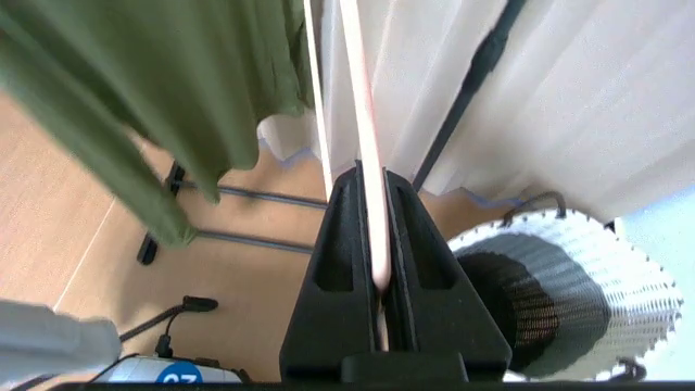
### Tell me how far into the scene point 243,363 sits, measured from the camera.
96.5 cm

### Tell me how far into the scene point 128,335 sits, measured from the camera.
95.5 cm

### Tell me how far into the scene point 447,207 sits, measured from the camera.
118.3 cm

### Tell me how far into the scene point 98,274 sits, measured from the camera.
101.3 cm

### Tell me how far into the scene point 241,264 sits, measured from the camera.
106.0 cm

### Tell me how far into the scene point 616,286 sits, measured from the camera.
75.0 cm

